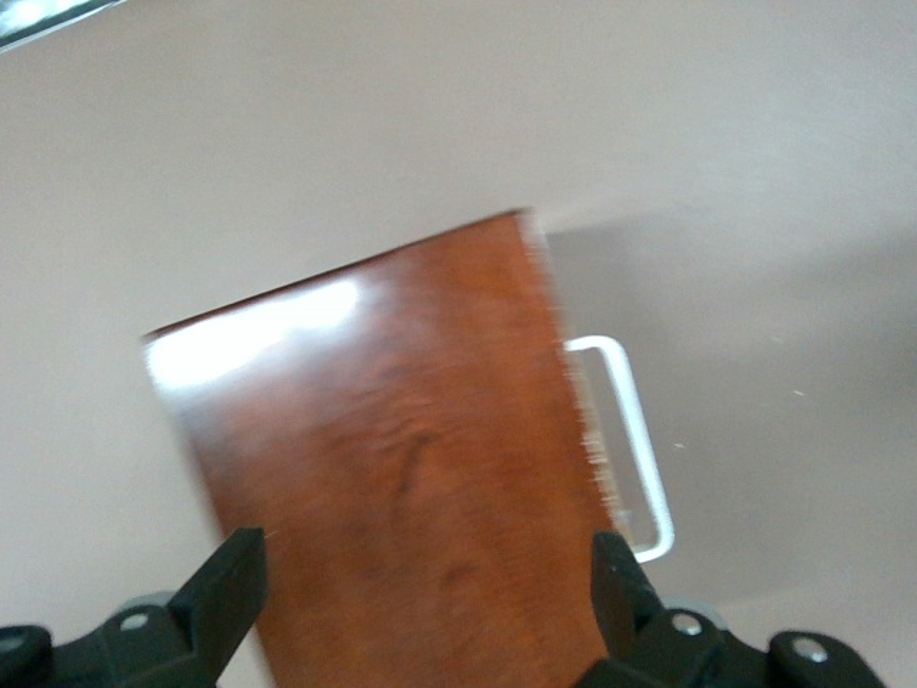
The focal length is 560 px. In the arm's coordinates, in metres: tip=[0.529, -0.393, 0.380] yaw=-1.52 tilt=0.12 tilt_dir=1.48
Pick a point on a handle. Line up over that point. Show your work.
Handle: at (619, 371)
Where the gripper would land: (479, 431)
Offset right in the image ~ 0.118 m
Offset up in the image ~ 0.011 m
Image right, in the arm's axes = (cos(yaw), sin(yaw)) = (cos(-1.52), sin(-1.52)) = (0.051, -0.999)
Image up, in the arm's axes = (-sin(yaw), cos(yaw)) = (0.999, 0.051)
Move = offset right * image right + offset up * image up = 0.118 * (0.051, -0.999) + 0.011 * (0.999, 0.051) = (0.017, -0.117) m
Goal = tip + move = (0.529, -0.393) + (0.017, -0.117) = (0.546, -0.510) m
Length of the move = sqrt(0.017**2 + (-0.117)**2) = 0.118 m
Lined up already (within 0.02 m)? 0.118 >= 0.02, so no
